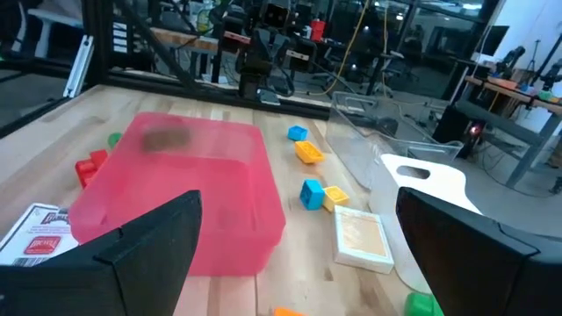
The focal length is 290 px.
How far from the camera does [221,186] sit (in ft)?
1.39

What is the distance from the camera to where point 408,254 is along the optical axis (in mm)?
327

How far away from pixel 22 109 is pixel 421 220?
643mm

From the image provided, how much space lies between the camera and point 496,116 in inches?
115.39

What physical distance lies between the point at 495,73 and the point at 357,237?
394.1 centimetres

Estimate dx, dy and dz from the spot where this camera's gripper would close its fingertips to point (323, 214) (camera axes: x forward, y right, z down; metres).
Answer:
(0.308, 0.054, 0.067)

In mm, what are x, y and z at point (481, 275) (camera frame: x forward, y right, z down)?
(69, 49, 29)

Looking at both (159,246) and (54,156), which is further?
(54,156)

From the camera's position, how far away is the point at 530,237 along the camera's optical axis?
6.7 centimetres

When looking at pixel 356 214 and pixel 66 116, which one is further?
pixel 66 116

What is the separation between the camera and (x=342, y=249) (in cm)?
33.4

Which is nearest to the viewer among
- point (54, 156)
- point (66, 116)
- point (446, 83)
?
point (54, 156)

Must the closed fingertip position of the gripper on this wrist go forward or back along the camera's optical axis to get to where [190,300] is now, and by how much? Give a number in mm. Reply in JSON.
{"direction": "forward", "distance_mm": 151}

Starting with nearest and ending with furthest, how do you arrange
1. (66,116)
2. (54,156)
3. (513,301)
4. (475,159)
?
1. (513,301)
2. (54,156)
3. (66,116)
4. (475,159)

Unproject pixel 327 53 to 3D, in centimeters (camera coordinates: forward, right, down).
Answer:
(442.5, 75.1, -158.8)

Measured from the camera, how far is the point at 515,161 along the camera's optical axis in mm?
2969

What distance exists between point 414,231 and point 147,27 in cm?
71.3

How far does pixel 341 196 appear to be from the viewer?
42.8cm

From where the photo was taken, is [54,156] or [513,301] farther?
[54,156]

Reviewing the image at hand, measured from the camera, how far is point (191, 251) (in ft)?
0.31

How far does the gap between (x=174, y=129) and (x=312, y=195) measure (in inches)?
9.47

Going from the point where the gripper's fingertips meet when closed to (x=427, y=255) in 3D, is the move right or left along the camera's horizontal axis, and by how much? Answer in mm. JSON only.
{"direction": "right", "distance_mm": 36}

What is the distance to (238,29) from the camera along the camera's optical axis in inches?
20.91

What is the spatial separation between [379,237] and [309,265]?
105 millimetres

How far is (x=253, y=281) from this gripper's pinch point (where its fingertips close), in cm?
21.8

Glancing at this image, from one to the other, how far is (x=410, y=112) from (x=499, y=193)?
1919 mm

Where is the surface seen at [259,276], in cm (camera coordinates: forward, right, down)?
(30.2, -2.1, 12.7)
